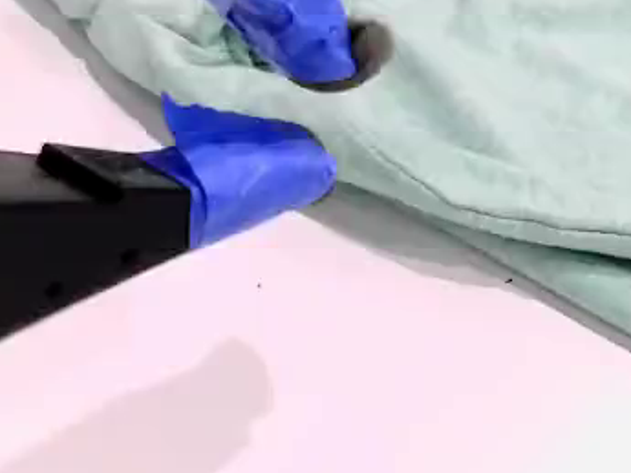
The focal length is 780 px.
- So how far away from us is the shirt @ (604, 63) in this picture?
A. 35.4 cm
B. 22.6 cm
- B. 22.6 cm
- How much distance separates the camera from point (608, 42)?
A. 40.3 cm
B. 23.4 cm
- B. 23.4 cm
- distance from camera to point (368, 441)?
A. 8.0 cm
B. 16.3 cm
C. 1.9 cm
D. 3.9 cm
- B. 16.3 cm
- How far does the camera sit from point (626, 165)?
A. 19.7 cm
B. 10.8 cm
C. 65.2 cm
D. 35.8 cm
- A. 19.7 cm
- Determine the additional camera distance of point (611, 15) over point (238, 302).
A. 8.6 cm
B. 5.6 cm
- B. 5.6 cm
- Checking: how far is the shirt @ (604, 63) from point (238, 302)?
A. 13.4 cm
B. 47.3 cm
C. 25.2 cm
- A. 13.4 cm
- How far apart, point to point, are point (593, 327) and point (626, 165)?
A. 16.8 cm
B. 30.8 cm
C. 5.0 cm
D. 9.1 cm
- C. 5.0 cm
